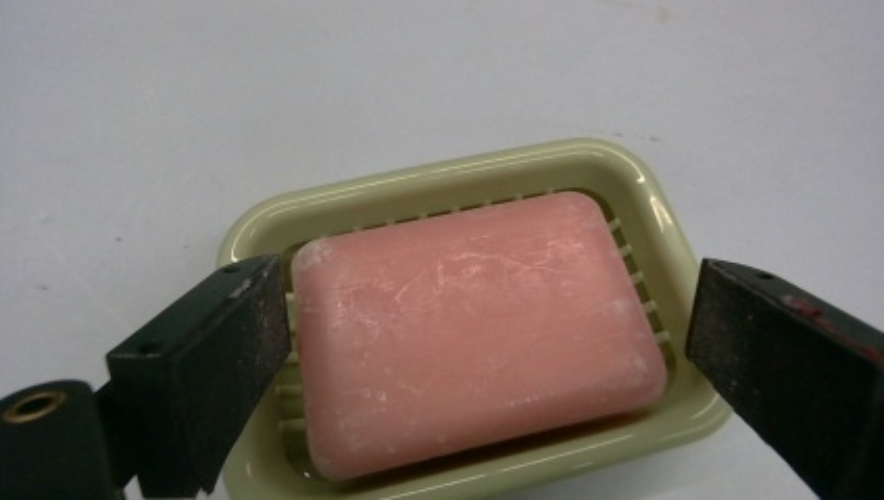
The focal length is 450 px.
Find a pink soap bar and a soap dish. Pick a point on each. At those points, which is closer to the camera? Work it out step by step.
Pink soap bar: pixel (476, 344), depth ≈ 9.4 cm
Soap dish: pixel (584, 165), depth ≈ 13.0 cm
Compare the depths: 9.4 < 13.0
Closer: pink soap bar
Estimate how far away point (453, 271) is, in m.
0.10
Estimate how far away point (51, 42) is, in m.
0.19
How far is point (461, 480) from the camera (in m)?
0.10
